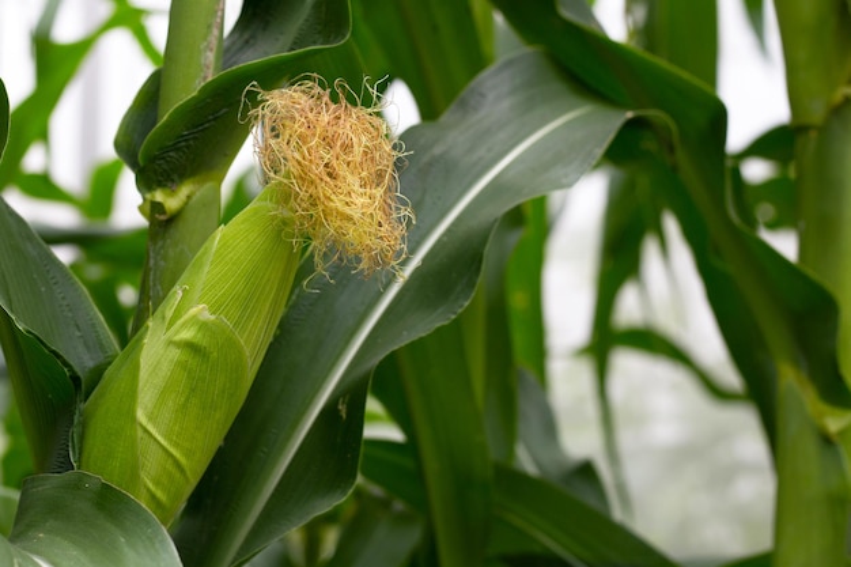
* **farther from lens, the spot at pixel (707,170) or the spot at pixel (163,373):** The spot at pixel (707,170)
* **3D dist the spot at pixel (539,154) to the young corn cob at (242,295):** 235 millimetres
* **the young corn cob observed depth:** 693 millimetres
* **farther object (the spot at pixel (11,340) | the spot at pixel (539,154)):** The spot at pixel (539,154)
* **line length the spot at pixel (707,170) to the spot at pixel (163,373):** 371 millimetres
